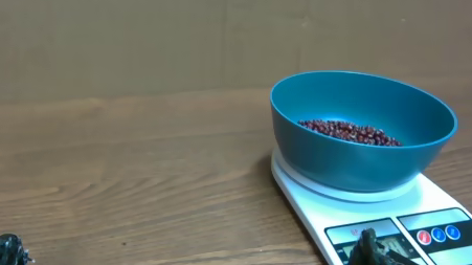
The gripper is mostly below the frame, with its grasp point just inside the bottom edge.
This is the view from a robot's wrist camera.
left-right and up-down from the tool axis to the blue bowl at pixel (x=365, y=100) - 8.1 inches right / 2.7 inches down
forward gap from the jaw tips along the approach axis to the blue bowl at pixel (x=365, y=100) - 12.1 inches
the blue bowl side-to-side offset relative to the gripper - 8.1 inches right
